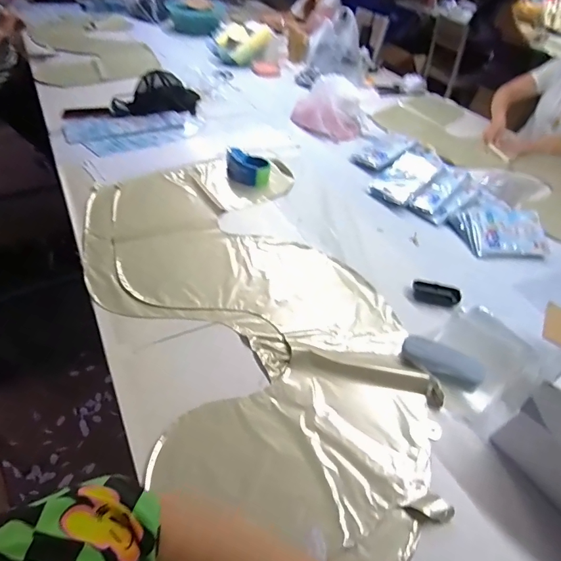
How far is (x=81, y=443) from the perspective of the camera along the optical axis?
4.665ft

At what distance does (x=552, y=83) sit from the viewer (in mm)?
1966

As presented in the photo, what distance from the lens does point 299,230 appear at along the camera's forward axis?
3.685ft

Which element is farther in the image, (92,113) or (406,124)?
(406,124)

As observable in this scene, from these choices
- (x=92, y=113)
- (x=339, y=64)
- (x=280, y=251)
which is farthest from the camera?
(x=339, y=64)

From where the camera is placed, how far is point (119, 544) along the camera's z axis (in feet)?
0.91

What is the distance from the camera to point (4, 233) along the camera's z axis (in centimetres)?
177.2

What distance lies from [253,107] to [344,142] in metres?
0.47

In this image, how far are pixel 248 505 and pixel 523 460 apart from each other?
46.5 centimetres

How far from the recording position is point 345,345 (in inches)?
32.96

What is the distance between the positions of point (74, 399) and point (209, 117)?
51.57 inches

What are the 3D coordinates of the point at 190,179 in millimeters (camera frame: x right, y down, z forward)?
(-293, -331, 1280)

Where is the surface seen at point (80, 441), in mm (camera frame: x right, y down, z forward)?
(-729, 587, 1428)

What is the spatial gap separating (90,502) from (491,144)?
192.9 centimetres

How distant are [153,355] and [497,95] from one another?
6.732 ft

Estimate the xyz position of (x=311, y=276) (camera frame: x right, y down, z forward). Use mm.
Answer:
(79, -11, 998)

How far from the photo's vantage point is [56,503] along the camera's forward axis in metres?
0.26

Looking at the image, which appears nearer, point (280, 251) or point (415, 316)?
point (415, 316)

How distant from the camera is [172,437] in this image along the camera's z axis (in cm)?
64.8

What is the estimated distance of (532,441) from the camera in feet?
2.12

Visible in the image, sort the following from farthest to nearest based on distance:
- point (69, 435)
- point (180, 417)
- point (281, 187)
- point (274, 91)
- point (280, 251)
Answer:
point (274, 91) → point (69, 435) → point (281, 187) → point (280, 251) → point (180, 417)

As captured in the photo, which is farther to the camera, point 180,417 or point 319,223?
point 319,223

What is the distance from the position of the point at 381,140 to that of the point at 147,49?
1.50 meters
